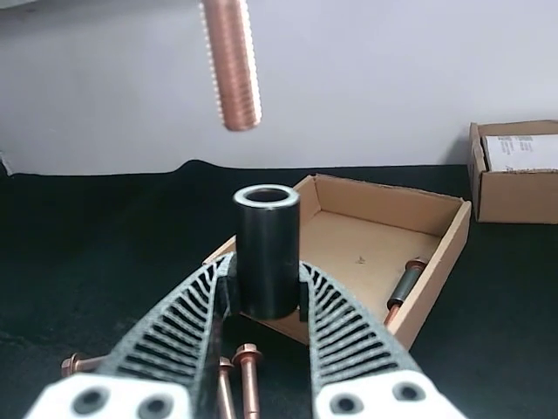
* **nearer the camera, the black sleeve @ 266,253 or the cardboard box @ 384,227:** The black sleeve.
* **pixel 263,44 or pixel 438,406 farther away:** Pixel 263,44.
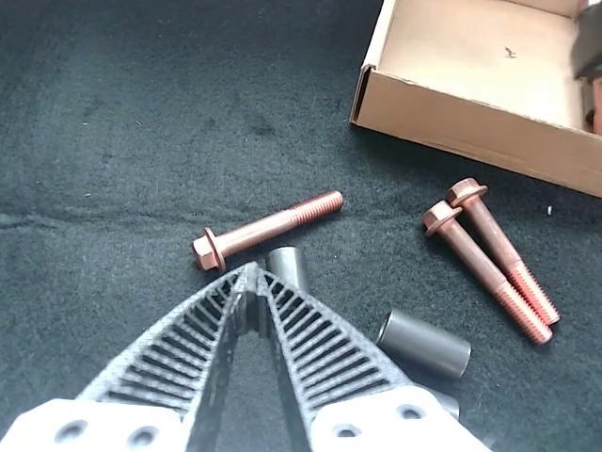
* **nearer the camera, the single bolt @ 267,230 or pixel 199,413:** Pixel 199,413.
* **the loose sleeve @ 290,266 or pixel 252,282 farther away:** The loose sleeve @ 290,266.
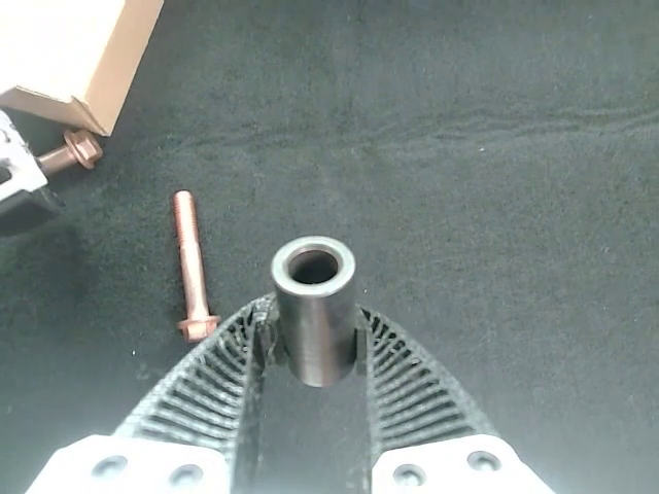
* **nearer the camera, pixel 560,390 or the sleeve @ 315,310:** The sleeve @ 315,310.
